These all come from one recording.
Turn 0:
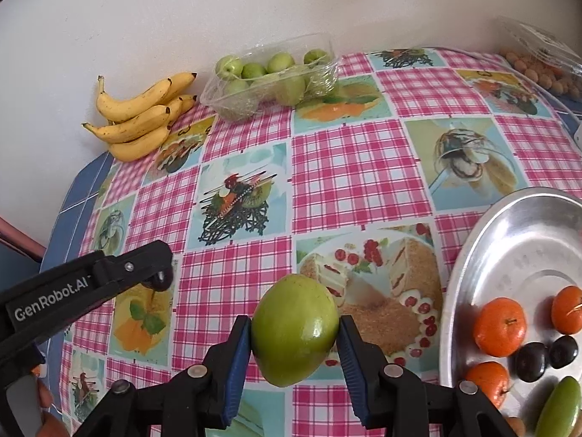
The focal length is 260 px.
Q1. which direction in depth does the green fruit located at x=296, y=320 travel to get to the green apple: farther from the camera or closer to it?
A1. Farther

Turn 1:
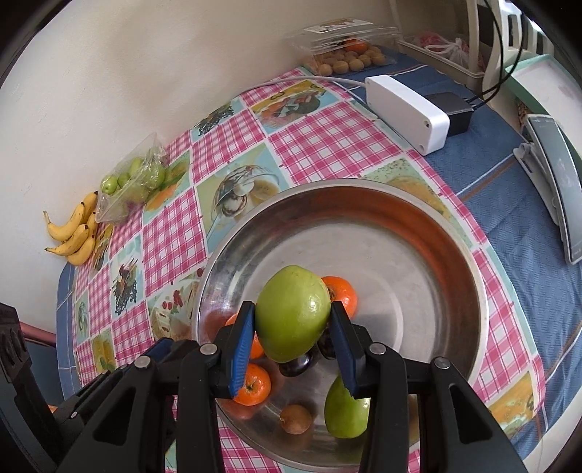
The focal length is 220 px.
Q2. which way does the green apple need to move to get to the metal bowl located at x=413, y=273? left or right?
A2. Right

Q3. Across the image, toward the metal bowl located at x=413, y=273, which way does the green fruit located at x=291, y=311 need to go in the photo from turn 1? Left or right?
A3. Right

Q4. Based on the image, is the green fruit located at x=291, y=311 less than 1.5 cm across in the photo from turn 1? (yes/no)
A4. No

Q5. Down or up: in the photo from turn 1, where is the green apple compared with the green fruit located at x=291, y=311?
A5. Up

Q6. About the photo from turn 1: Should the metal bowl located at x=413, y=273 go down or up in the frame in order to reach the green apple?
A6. Up

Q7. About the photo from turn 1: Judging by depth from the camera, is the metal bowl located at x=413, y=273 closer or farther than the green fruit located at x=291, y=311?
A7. Farther

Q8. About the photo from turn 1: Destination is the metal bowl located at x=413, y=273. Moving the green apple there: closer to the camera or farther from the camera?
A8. Closer

